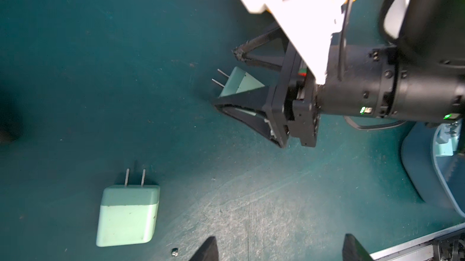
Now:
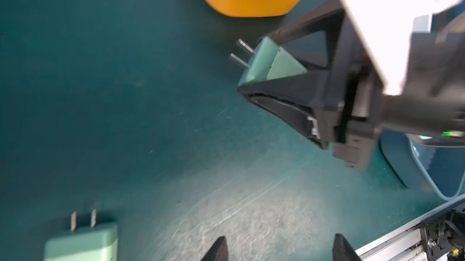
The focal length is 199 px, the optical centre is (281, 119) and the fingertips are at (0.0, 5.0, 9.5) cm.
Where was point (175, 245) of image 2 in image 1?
[206, 217]
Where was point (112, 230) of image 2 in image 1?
[157, 191]
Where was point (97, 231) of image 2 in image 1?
[146, 188]
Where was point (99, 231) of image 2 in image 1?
[148, 189]
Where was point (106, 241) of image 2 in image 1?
[153, 199]
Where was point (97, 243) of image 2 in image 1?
[146, 199]
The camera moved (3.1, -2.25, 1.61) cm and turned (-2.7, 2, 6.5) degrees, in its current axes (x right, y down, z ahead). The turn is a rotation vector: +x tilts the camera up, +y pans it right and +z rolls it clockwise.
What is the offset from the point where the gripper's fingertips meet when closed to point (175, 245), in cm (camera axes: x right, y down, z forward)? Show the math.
In image 1: (206, 217)
Lens distortion: small
With the camera's turn undone = (206, 217) rotated by (2.7, -2, -6.5) degrees = (211, 215)
Disparity in x = 211 - 175 = 36 px
Pixels from centre = 211 - 281 = -70 px
Depth = (focal length * move right - pixels from centre * move ahead) / disparity = (199 * 3.1 - (-70) * 1.61) / 36 = (616.9 - (-112.7)) / 36 = 729.6 / 36 = 20.3 cm
Right of the camera ~ -10.8 cm
Down from the camera ~ 12.0 cm
Offset = (right, down, depth) - fingertips = (-10.8, 12.0, 20.3) - (0.0, 5.0, 9.5) = (-10.8, 7.0, 10.8) cm
Between the fingers? no
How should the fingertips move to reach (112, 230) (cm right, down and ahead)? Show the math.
In image 1: (157, 191)
Lens distortion: small
With the camera's turn undone = (157, 191) rotated by (2.7, -2, -6.5) degrees = (158, 196)
Disparity in x = 158 - 112 = 46 px
Pixels from centre = 158 - 281 = -123 px
Depth = (focal length * move right - pixels from centre * move ahead) / disparity = (199 * 3.1 - (-123) * 1.61) / 46 = (616.9 - (-198.03)) / 46 = 814.93 / 46 = 17.7 cm
Right of the camera ~ -15.1 cm
Down from the camera ~ 9.2 cm
Offset = (right, down, depth) - fingertips = (-15.1, 9.2, 17.7) - (0.0, 5.0, 9.5) = (-15.1, 4.2, 8.2) cm
Between the fingers? no
